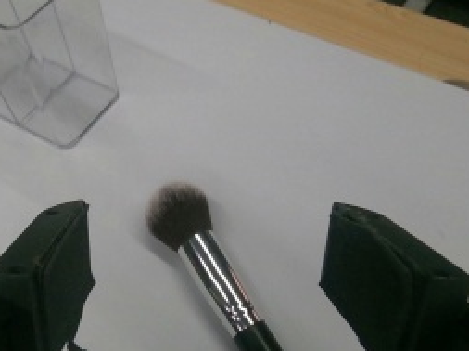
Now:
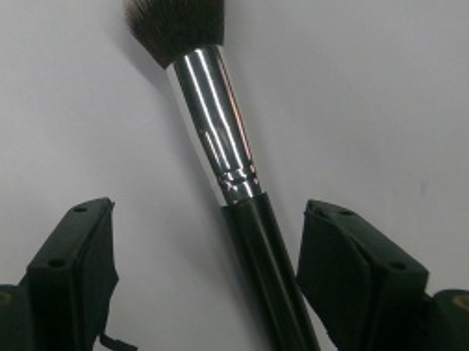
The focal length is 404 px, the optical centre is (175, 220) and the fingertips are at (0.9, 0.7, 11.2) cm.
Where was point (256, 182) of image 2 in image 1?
[254, 314]
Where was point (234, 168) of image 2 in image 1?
[234, 304]
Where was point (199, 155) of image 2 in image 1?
[210, 303]
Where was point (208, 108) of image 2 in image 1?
[210, 268]
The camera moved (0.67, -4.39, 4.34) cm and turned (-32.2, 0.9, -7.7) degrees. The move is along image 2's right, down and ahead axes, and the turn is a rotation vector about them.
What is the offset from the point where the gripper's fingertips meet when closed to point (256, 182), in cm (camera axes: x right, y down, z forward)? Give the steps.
Match in image 1: (254, 314)
Lens distortion: small
Corrected for the turn = (254, 314) rotated by (32.2, -0.9, 7.7) degrees = (251, 91)
Parallax in y = 91 − 182 = -91 px
Pixels from centre = 91 − 220 = -129 px
Depth = (focal length × move down − pixels from centre × move ahead) ÷ parallax = (404 × (-4.39) − (-129) × 4.34) ÷ (-91) = (-1773.56 − (-559.86)) ÷ (-91) = -1213.7 ÷ (-91) = 13.3 cm
Right of the camera = (x − centre x) × depth ÷ focal length = (256 − 175) × 13.3 ÷ 404 = 2.7 cm
Down from the camera = (y − centre y) × depth ÷ focal length = (182 − 220) × 13.3 ÷ 404 = -1.3 cm
Offset = (right, down, depth) − fingertips = (2.7, -1.3, 13.3) − (0.9, 0.7, 11.2) = (1.8, -2.0, 2.1) cm
If I closed now, would that point be between the fingertips? no
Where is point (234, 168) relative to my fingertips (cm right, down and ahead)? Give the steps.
Match in image 1: (234, 304)
Lens distortion: small
Corrected for the turn = (234, 304) rotated by (32.2, -0.9, 7.7) degrees = (233, 77)
Parallax in y = 77 − 168 = -91 px
Pixels from centre = 77 − 220 = -143 px
Depth = (focal length × move down − pixels from centre × move ahead) ÷ parallax = (404 × (-4.39) − (-143) × 4.34) ÷ (-91) = (-1773.56 − (-620.62)) ÷ (-91) = -1152.94 ÷ (-91) = 12.7 cm
Right of the camera = (x − centre x) × depth ÷ focal length = (234 − 175) × 12.7 ÷ 404 = 1.9 cm
Down from the camera = (y − centre y) × depth ÷ focal length = (168 − 220) × 12.7 ÷ 404 = -1.6 cm
Offset = (right, down, depth) − fingertips = (1.9, -1.6, 12.7) − (0.9, 0.7, 11.2) = (1.0, -2.3, 1.5) cm
If I closed now, would that point be between the fingertips? no
